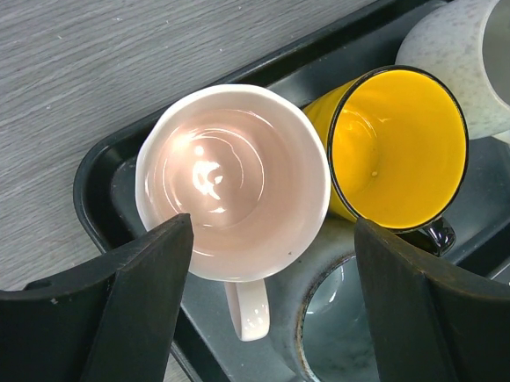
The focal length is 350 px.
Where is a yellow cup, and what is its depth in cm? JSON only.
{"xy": [391, 128], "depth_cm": 24.3}
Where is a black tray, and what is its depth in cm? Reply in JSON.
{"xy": [502, 212], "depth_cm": 31.6}
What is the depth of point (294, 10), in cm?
24.7
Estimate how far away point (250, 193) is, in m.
0.198
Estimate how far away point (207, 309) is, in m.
0.238
